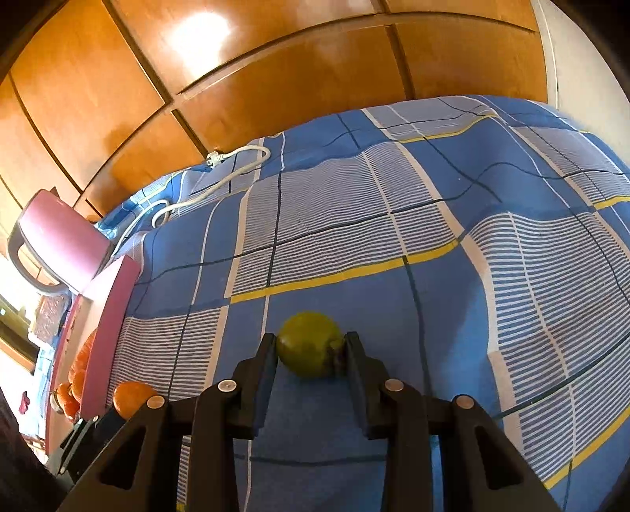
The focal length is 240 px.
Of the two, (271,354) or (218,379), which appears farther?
(218,379)

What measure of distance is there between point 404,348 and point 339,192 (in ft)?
0.48

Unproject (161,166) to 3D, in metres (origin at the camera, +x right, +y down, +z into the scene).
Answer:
(-0.308, -0.224, 0.396)

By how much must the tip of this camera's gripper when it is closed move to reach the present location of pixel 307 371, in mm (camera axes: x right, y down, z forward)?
(-2, 9, -22)

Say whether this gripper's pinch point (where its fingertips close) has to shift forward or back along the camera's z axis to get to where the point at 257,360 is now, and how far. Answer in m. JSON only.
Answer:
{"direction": "back", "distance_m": 0.036}

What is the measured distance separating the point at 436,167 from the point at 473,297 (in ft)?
0.45

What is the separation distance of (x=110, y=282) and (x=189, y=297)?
15.0cm

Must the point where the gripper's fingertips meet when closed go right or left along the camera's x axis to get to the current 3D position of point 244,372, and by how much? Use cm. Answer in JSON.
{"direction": "left", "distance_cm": 2.6}

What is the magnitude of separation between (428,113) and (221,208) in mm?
297

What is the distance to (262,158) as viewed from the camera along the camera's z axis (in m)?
0.30

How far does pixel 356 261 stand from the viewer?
0.15 m

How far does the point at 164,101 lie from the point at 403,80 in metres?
0.42

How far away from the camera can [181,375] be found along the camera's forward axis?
5.79 inches

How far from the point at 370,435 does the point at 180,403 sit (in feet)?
0.21

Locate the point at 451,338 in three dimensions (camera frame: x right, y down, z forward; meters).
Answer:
(0.066, 0.030, 0.096)

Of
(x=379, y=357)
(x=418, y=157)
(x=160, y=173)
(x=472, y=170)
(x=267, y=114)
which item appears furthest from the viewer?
(x=160, y=173)

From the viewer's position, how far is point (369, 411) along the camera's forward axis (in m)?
0.07

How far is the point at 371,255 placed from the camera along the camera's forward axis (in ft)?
0.50

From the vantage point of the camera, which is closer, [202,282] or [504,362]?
[504,362]

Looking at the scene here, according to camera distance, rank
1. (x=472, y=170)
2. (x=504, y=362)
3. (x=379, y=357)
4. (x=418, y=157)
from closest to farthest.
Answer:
(x=504, y=362)
(x=379, y=357)
(x=472, y=170)
(x=418, y=157)

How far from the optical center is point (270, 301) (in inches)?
6.30

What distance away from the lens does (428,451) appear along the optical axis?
0.04 m

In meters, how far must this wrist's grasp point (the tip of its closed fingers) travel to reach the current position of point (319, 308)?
0.02

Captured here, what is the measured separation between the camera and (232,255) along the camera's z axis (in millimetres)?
209

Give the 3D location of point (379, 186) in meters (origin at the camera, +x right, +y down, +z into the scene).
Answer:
(0.059, -0.076, 0.191)

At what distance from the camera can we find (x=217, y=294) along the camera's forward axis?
0.19 meters

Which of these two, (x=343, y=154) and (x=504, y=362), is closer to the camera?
(x=504, y=362)
